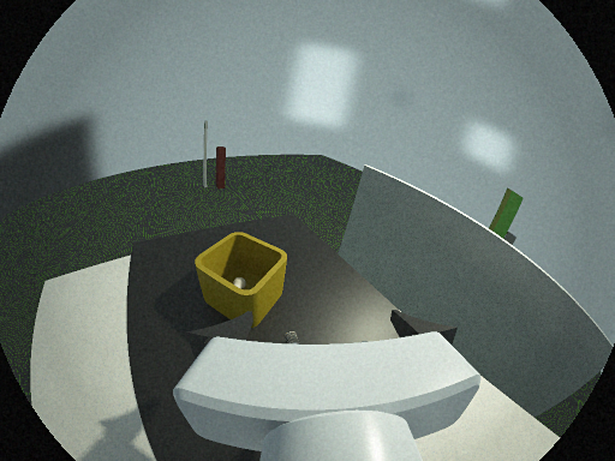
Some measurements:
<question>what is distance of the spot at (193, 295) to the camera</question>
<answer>approximately 26.4 cm</answer>
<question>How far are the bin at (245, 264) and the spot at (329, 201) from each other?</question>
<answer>approximately 264.9 cm</answer>
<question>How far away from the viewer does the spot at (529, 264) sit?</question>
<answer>approximately 29.2 cm</answer>
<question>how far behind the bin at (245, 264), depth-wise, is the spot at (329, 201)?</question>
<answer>approximately 257.0 cm</answer>
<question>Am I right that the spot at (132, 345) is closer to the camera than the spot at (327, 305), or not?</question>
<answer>yes</answer>
